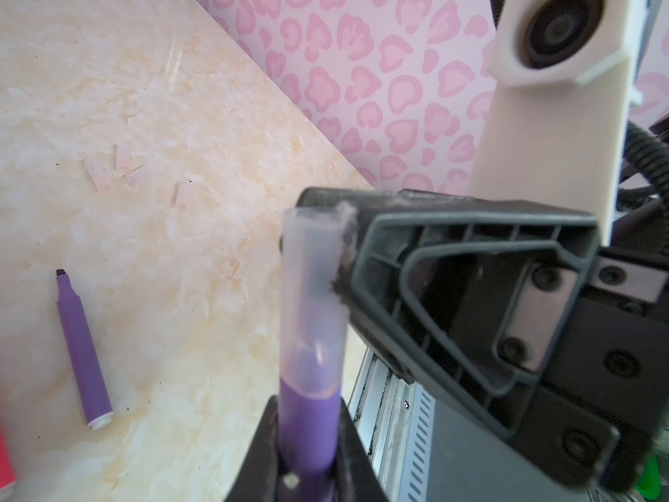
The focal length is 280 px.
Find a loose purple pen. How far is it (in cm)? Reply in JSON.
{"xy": [84, 347], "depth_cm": 21.8}
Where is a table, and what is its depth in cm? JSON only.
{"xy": [173, 130], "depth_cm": 39.7}
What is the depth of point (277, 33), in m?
0.65
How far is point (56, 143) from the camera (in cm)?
29.6
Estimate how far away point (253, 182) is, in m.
0.43
